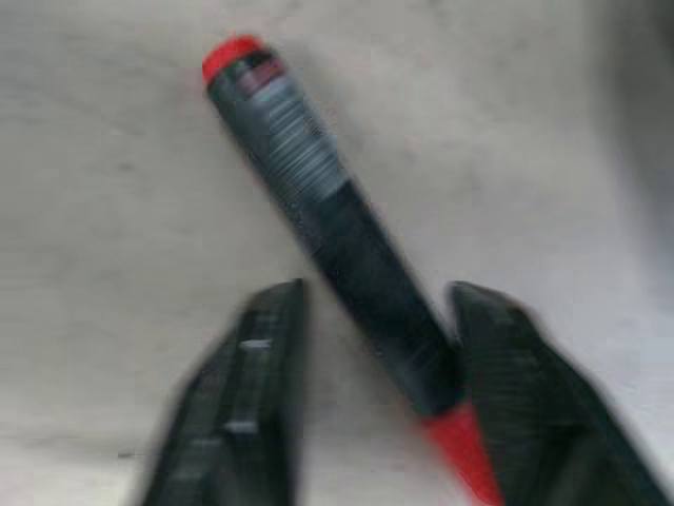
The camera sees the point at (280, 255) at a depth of 0.100 m.
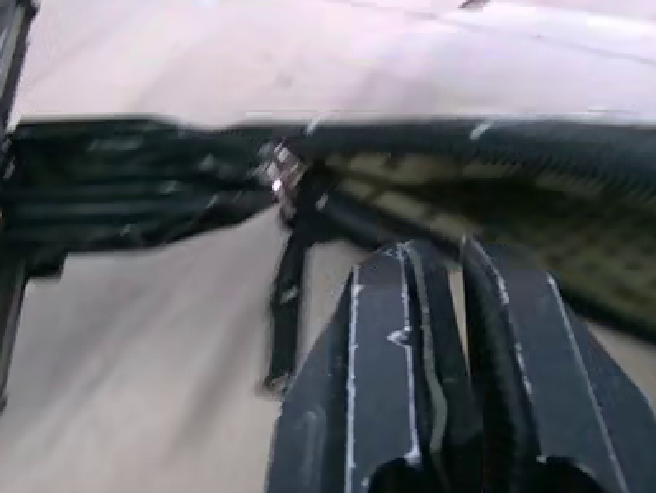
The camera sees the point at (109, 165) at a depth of 0.176 m.
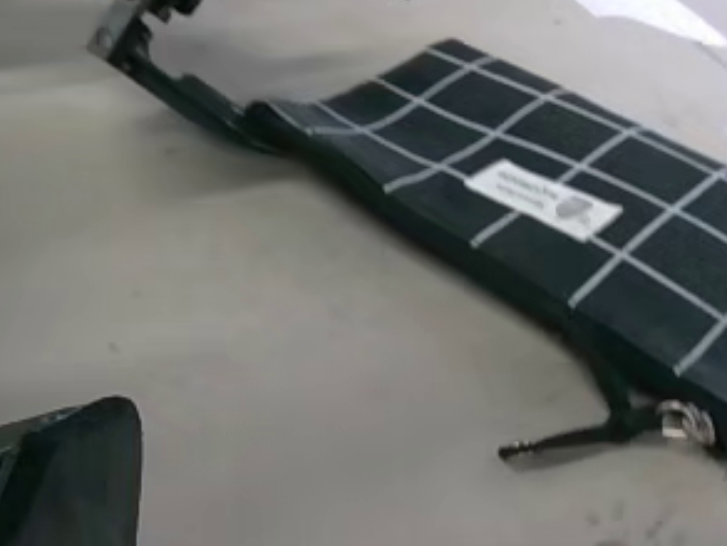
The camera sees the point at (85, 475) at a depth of 0.083 m.
